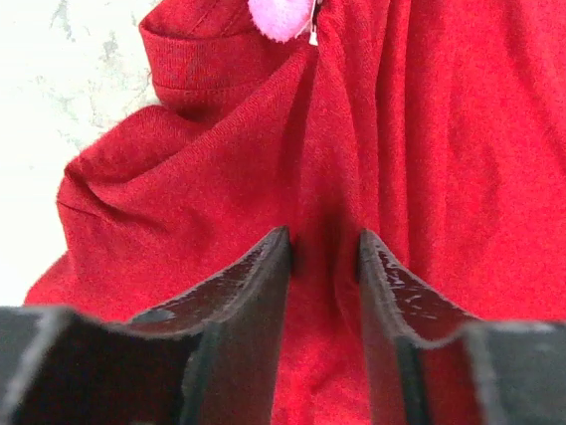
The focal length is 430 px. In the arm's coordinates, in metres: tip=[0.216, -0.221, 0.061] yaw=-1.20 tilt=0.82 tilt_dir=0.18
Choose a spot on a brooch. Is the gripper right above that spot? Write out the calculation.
Brooch: at (282, 2)
Going straight down, the gripper lands at: (323, 237)
Gap right in the picture: about -0.016 m
Gap up in the picture: about 0.069 m
Picture right, in the arm's axes = (cos(yaw), sin(yaw)) = (cos(-1.20), sin(-1.20)) = (0.362, -0.932)
Picture up, in the arm's axes = (-sin(yaw), cos(yaw)) = (0.932, 0.362)
Move = gap right * picture right + gap up * picture up = -0.016 * (0.362, -0.932) + 0.069 * (0.932, 0.362) = (0.059, 0.040) m
Target = tip + move = (0.216, -0.221) + (0.059, 0.040) = (0.275, -0.181) m
Distance to move = sqrt(0.059^2 + 0.040^2) = 0.071 m
Lined up (within 0.02 m)? 0.071 >= 0.02, so no
